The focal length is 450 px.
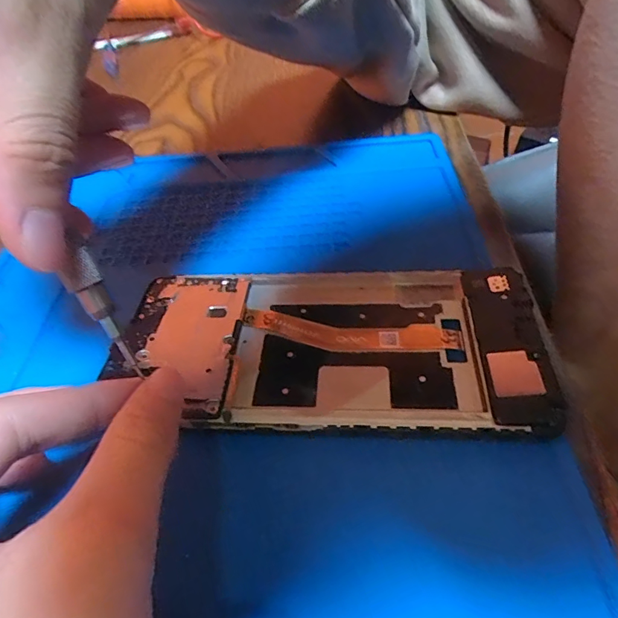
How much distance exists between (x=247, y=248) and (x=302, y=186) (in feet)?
0.179

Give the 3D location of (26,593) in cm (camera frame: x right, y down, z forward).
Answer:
(-4.7, 4.8, 7.6)

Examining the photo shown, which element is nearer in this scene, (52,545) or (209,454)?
(52,545)

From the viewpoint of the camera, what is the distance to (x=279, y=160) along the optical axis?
263 millimetres

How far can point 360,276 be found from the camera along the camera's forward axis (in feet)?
0.612

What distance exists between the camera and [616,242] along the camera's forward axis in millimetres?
249

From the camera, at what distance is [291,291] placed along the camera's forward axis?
7.33 inches

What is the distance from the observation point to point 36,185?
102mm

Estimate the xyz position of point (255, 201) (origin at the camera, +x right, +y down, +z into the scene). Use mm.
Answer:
(-28, -57, 239)

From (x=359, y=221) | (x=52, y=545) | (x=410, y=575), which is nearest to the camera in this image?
(x=52, y=545)

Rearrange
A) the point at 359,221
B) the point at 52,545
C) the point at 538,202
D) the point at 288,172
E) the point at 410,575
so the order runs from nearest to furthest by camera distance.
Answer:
1. the point at 52,545
2. the point at 410,575
3. the point at 359,221
4. the point at 288,172
5. the point at 538,202

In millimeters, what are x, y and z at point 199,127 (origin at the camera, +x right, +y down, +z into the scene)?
(-76, -126, 314)

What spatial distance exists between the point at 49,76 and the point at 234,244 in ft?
0.398

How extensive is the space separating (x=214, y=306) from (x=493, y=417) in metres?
0.108

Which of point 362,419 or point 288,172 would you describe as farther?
point 288,172

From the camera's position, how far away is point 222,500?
0.450ft

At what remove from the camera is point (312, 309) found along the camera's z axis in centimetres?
17.8

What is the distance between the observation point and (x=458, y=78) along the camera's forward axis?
27.2 cm

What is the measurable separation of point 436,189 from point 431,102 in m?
0.094

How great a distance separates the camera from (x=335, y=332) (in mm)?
169

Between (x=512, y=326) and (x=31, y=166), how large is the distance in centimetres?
14.7

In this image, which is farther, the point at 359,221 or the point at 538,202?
the point at 538,202

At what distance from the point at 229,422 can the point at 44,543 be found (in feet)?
0.221
